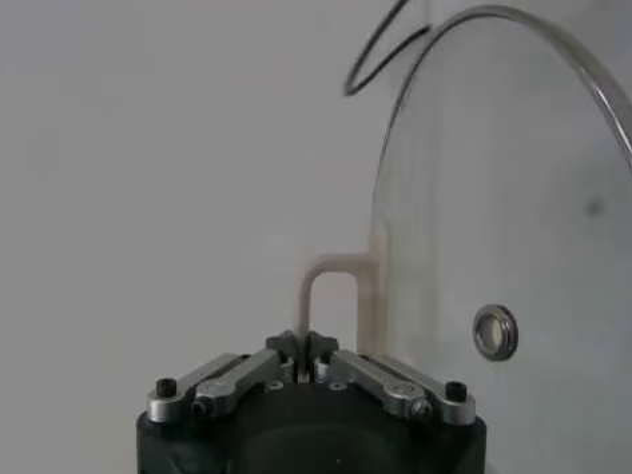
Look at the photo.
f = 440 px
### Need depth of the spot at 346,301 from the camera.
0.558 metres or so.

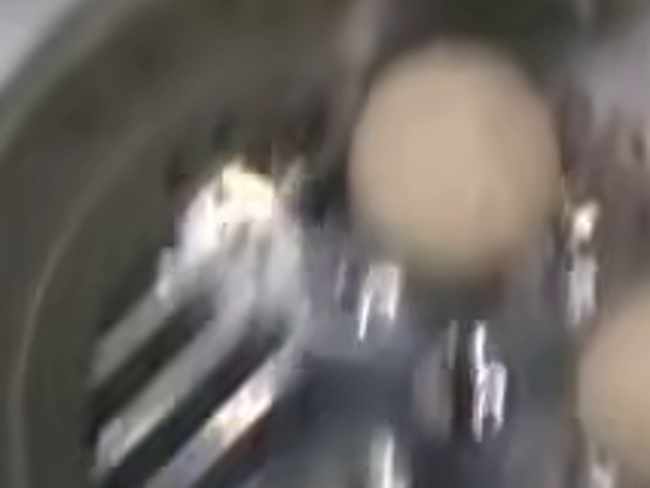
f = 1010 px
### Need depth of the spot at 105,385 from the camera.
0.354 metres or so.

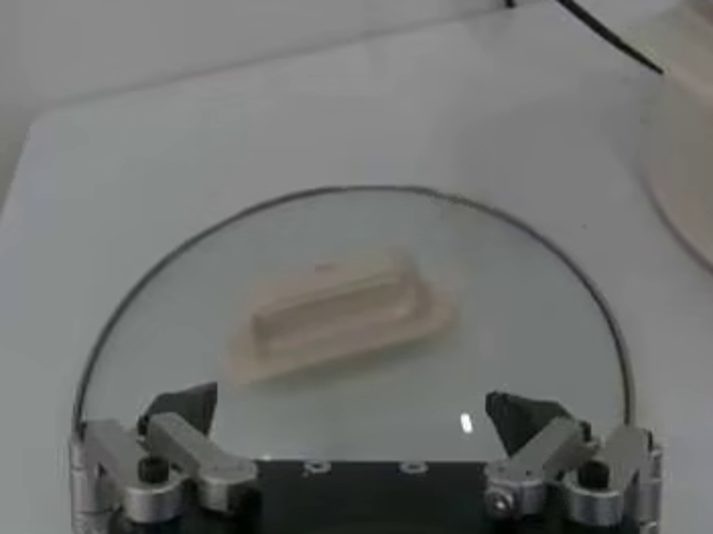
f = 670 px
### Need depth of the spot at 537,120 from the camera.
0.482 metres or so.

